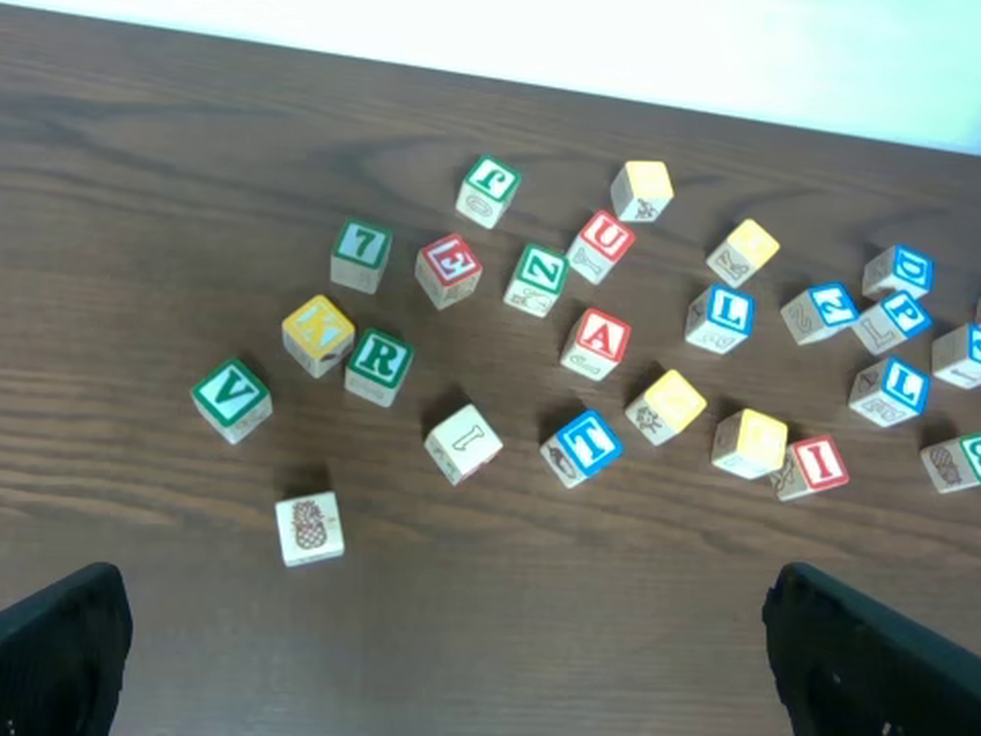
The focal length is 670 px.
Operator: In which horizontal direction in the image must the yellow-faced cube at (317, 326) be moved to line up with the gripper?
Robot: right
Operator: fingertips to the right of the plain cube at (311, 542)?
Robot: yes
